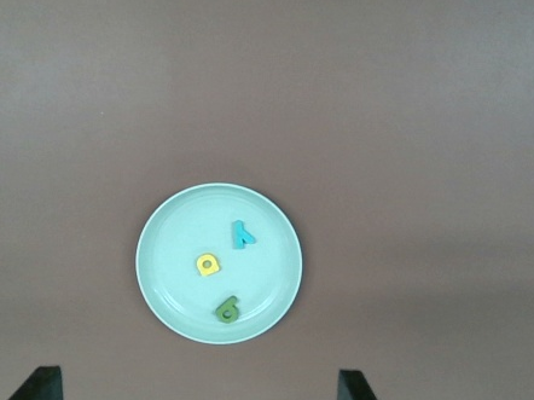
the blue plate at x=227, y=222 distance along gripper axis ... 0.407 m.
